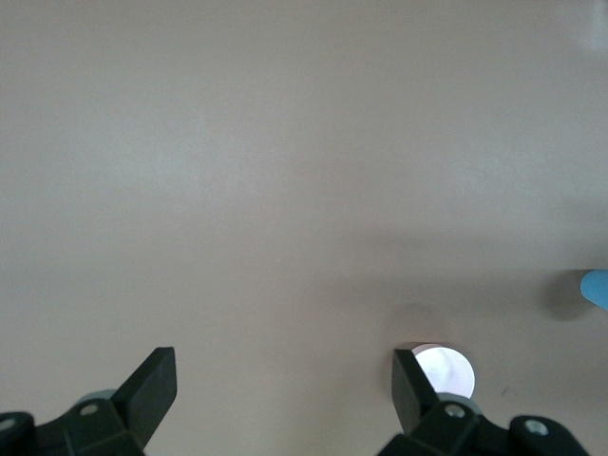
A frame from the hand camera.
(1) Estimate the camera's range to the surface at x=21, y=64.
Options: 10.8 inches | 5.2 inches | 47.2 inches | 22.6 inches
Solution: 22.6 inches
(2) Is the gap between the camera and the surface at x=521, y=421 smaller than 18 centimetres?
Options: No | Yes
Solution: Yes
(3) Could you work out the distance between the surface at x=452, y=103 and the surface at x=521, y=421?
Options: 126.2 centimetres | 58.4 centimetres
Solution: 58.4 centimetres
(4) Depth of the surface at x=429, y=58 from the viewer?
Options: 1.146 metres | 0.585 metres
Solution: 0.585 metres
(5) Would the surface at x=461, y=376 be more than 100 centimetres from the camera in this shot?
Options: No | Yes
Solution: No
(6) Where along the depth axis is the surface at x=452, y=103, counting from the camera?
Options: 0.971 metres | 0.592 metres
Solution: 0.592 metres
